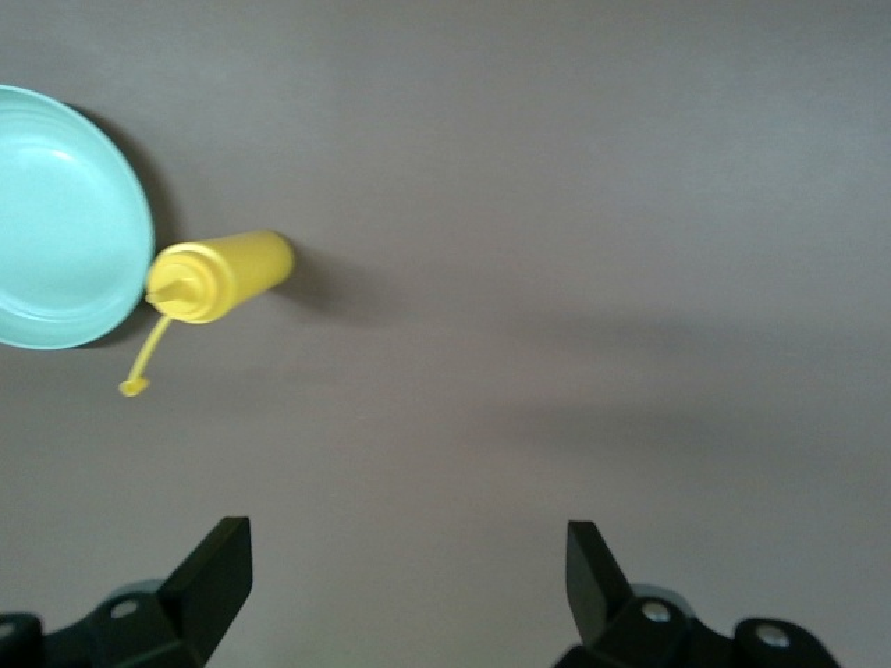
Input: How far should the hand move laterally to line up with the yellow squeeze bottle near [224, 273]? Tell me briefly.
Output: Maybe 11.9 centimetres to the left.
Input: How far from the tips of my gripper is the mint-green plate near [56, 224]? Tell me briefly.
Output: 43.1 centimetres from the fingertips.
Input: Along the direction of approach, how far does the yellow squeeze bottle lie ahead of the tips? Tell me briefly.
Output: Close to 16.2 centimetres.
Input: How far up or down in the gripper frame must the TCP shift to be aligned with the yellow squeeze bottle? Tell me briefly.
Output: Shift 7.9 centimetres up to line up.
